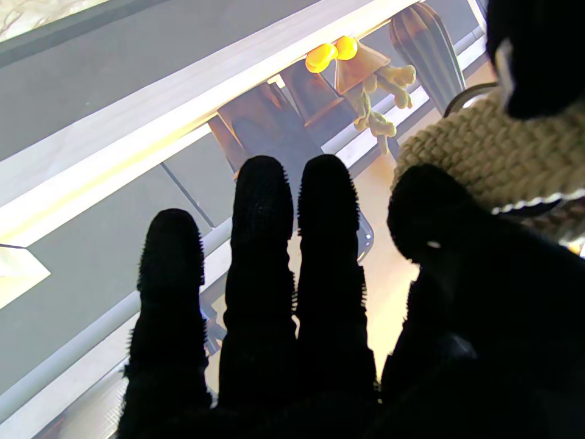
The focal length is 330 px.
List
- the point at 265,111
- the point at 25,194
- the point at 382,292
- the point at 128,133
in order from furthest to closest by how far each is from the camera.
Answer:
the point at 382,292 > the point at 265,111 > the point at 128,133 > the point at 25,194

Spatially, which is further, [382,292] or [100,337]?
[382,292]

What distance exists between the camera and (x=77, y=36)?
0.329 m

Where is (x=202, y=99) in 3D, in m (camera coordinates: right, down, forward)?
(-0.097, -0.132, 0.371)

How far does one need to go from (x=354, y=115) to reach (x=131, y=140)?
0.916 feet

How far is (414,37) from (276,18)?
0.239 metres

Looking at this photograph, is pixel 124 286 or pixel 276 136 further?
pixel 276 136

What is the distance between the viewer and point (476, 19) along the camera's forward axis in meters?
0.598

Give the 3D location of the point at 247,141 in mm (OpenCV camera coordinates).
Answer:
(-50, -90, 388)

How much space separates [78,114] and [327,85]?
284mm

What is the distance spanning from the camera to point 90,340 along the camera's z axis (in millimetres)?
314

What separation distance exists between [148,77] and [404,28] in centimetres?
39.1

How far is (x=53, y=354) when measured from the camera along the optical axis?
0.992 ft

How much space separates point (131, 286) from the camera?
0.331m

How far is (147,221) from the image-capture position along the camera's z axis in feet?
1.118

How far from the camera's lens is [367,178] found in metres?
0.457

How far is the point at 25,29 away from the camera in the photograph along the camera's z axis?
30.5 centimetres

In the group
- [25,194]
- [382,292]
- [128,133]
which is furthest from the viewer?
[382,292]

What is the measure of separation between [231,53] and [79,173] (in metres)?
0.208

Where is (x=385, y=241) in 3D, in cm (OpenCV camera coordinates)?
(13.2, 3.0, 46.3)

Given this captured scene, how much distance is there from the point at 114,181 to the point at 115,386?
0.193m

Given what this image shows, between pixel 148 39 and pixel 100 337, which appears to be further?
pixel 148 39

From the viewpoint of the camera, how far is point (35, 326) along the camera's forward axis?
0.299 metres
